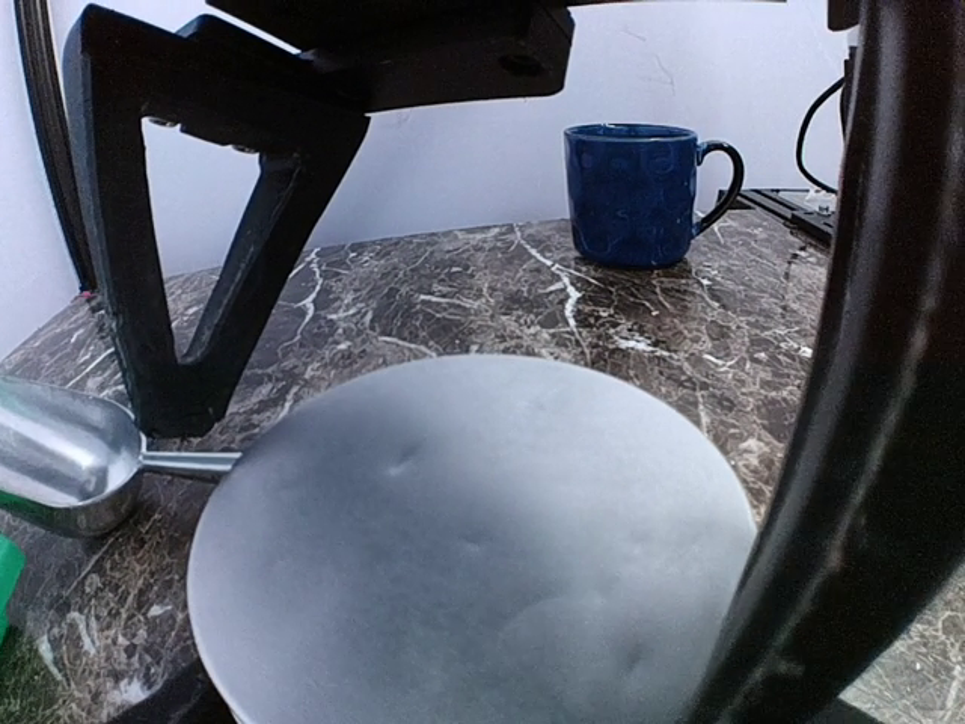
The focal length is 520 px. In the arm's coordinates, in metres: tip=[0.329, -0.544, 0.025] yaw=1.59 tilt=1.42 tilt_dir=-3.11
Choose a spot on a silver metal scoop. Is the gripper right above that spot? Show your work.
Silver metal scoop: at (76, 453)
Spot straight below the gripper: (483, 638)
Gap right in the picture ≈ -0.162 m
Gap up in the picture ≈ 0.069 m
Picture right, in the arm's axes = (cos(yaw), sin(yaw)) = (cos(1.59), sin(1.59)) = (-0.019, 1.000)
Picture up, in the arm's axes = (-sin(yaw), cos(yaw)) = (-1.000, -0.019)
Move = gap right · picture right + gap up · picture up = -0.162 · (-0.019, 1.000) + 0.069 · (-1.000, -0.019) = (-0.066, -0.163) m
Target = tip + move = (0.329, -0.544) + (-0.066, -0.163) = (0.263, -0.707) m
Distance to move = √((-0.066)² + (-0.163)²) = 0.176 m
Lined up (within 0.02 m)? 0.176 ≥ 0.02, so no
